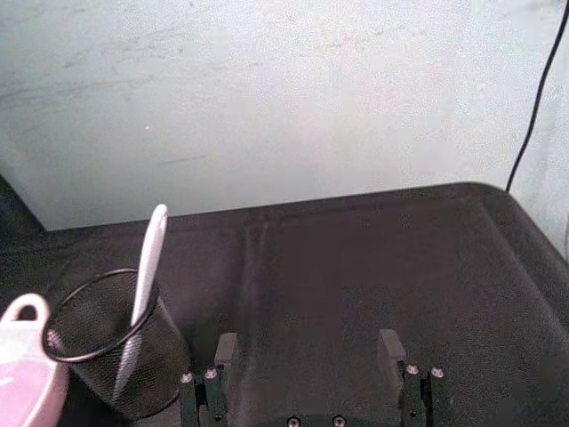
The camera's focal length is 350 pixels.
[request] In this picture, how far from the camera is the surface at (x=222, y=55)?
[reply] 69 cm
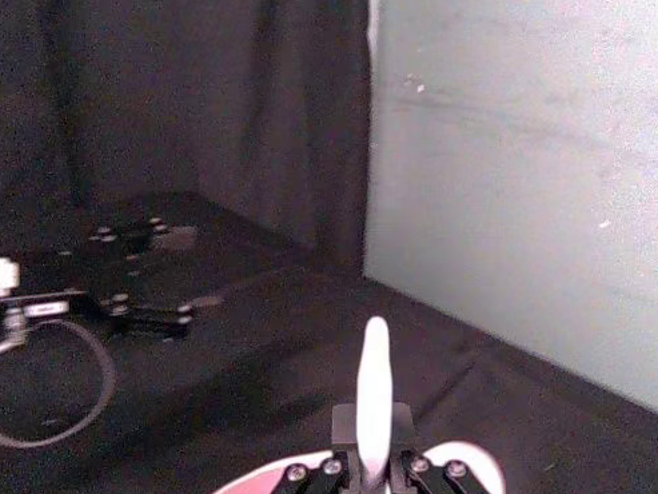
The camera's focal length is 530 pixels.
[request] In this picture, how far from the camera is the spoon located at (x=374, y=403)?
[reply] 15 cm
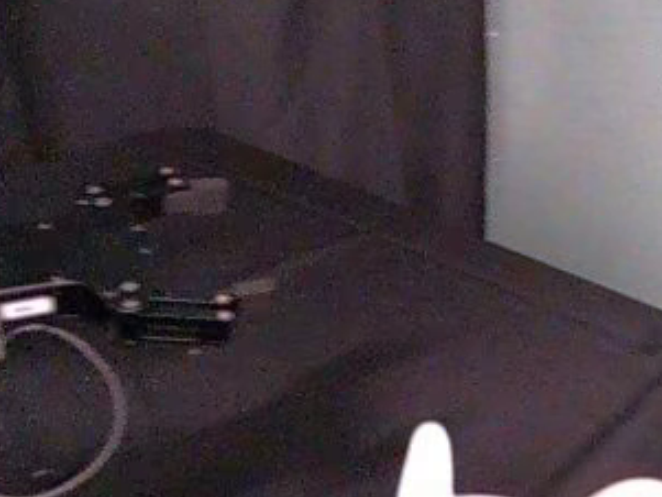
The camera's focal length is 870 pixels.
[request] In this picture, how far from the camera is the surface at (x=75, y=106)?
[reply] 89 cm
